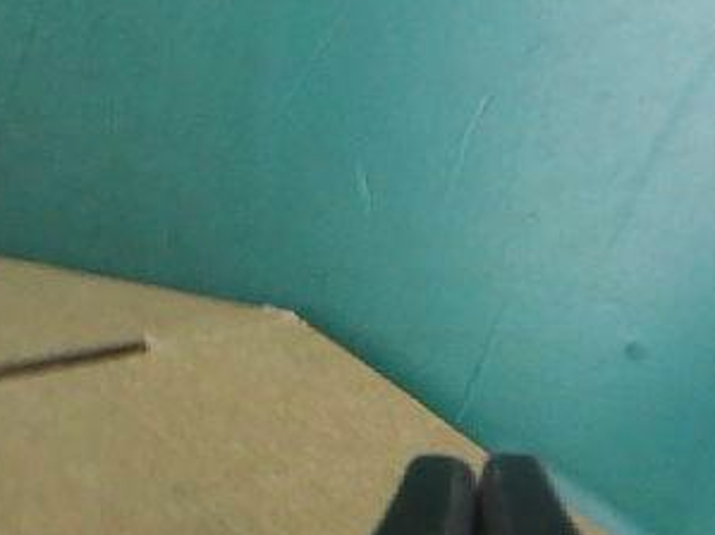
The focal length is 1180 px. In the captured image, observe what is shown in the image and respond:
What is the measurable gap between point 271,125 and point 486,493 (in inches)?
7.69

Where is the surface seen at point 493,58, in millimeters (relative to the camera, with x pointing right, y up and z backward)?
(32, 49, -274)

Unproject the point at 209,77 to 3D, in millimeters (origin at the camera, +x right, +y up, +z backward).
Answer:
(-37, 48, -298)

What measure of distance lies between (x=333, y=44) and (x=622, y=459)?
120 mm

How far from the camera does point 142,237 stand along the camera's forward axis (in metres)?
0.304

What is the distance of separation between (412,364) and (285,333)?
0.031 metres

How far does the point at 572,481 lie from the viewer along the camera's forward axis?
0.267 meters

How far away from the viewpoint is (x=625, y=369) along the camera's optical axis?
26.3cm

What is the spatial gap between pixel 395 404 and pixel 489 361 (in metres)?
0.026

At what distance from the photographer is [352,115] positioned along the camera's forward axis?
0.937 feet

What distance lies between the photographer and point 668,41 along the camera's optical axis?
260 mm

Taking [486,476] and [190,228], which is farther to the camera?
[190,228]

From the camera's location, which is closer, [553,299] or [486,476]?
[486,476]

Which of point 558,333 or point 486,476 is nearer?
point 486,476

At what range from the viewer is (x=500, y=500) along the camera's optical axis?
4.17 inches

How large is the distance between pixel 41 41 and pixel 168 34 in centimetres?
3.6

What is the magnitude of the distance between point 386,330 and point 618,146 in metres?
0.070

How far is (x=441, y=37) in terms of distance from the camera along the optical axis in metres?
0.278

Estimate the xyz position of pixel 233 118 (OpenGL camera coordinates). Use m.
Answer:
(-0.031, 0.037, -0.296)

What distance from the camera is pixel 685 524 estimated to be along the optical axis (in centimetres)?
25.8

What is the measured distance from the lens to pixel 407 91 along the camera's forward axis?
281 millimetres
